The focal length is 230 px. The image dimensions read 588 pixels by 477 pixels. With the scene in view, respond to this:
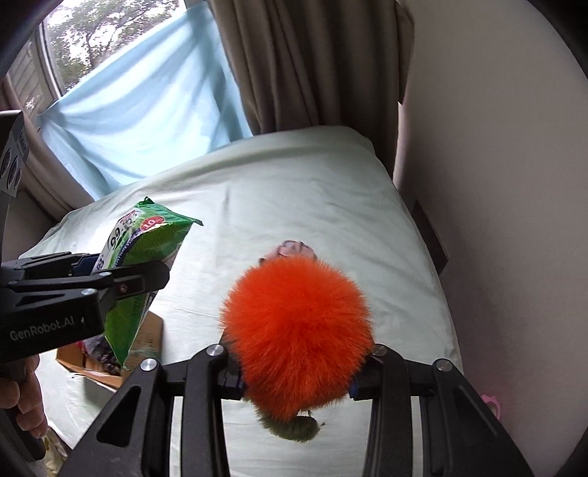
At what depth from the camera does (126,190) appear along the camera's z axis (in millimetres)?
652

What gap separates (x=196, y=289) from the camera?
39.3cm

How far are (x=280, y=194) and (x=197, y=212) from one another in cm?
20.6

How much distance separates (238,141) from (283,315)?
26.62 inches

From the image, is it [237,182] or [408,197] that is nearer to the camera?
[237,182]

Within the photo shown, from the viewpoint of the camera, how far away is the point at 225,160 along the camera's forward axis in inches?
23.13

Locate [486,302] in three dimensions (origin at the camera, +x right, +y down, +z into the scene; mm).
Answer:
(395, 112, 333)

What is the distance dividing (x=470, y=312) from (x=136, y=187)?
1.052 meters

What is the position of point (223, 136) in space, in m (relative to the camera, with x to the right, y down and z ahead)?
(-0.303, -0.478, 0.858)

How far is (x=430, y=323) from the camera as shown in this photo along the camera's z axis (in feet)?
0.942

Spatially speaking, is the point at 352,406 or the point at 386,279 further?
the point at 386,279

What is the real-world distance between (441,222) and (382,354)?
0.587 metres

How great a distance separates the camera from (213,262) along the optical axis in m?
0.421

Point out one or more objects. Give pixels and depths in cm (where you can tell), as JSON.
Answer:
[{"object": "green tuft", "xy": [290, 428]}, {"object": "blue sheet", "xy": [140, 110], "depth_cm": 65.7}, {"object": "pink cloth", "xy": [294, 250]}, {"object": "wall", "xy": [496, 184]}, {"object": "fluffy orange pompom", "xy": [298, 341], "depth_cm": 7.5}]

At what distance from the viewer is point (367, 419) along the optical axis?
0.758ft

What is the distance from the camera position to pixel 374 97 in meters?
0.591

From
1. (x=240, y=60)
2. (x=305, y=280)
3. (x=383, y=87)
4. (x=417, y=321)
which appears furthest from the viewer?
(x=383, y=87)

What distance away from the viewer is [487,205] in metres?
0.310
